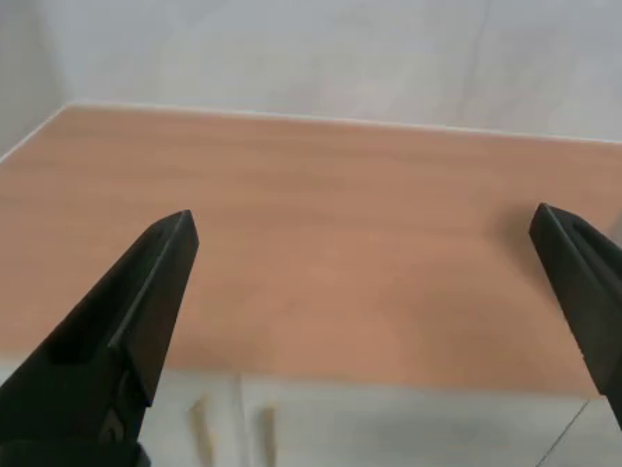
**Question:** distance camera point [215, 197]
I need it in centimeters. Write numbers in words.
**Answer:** sixty-eight centimetres

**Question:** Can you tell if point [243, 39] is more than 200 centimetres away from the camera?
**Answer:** no

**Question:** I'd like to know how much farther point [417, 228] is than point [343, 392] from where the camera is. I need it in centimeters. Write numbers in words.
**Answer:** fifteen centimetres

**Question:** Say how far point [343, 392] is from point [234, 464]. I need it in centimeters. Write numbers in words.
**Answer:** twenty-nine centimetres

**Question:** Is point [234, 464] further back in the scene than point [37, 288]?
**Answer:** yes

